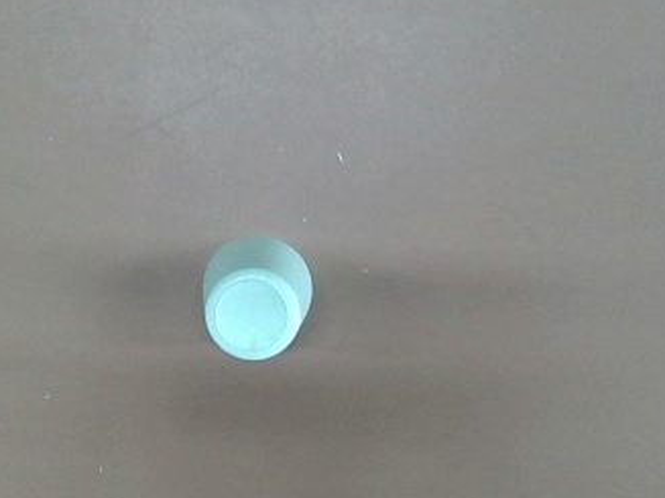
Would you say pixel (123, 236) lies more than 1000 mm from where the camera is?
no

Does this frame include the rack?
no

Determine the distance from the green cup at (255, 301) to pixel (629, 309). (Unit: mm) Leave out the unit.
267

